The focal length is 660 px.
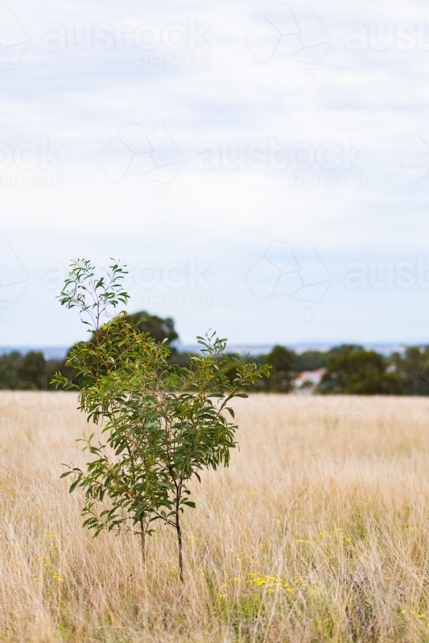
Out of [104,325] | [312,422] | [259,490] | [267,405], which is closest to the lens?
[104,325]

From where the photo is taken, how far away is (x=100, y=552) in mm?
4868

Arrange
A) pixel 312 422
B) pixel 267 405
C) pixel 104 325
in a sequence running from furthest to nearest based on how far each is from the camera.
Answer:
pixel 267 405 > pixel 312 422 > pixel 104 325

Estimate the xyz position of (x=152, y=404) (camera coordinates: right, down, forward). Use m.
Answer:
(-0.40, 0.54, 4.24)

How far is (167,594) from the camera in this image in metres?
4.37

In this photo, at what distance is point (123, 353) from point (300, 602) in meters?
2.03

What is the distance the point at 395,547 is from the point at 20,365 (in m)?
27.6

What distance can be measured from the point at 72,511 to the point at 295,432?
5.91 meters

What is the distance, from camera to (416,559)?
501 centimetres

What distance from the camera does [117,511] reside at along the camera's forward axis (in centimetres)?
607

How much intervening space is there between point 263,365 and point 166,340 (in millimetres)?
741

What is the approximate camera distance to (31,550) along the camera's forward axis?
4975 mm

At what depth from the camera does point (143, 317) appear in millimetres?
4608

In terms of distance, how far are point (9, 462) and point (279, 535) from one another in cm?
354

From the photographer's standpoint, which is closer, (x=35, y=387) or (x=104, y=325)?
(x=104, y=325)

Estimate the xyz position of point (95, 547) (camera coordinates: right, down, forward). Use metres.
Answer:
(-0.90, 1.71, 4.94)

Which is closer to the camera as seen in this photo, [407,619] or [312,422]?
[407,619]

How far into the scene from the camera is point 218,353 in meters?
4.35

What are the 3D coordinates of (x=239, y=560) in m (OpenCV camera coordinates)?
(0.18, 1.69, 4.63)

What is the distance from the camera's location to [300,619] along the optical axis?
4.04m

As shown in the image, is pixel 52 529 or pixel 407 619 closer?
pixel 407 619

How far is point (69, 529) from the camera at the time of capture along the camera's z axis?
5222 mm

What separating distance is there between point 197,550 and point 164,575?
19.8 inches
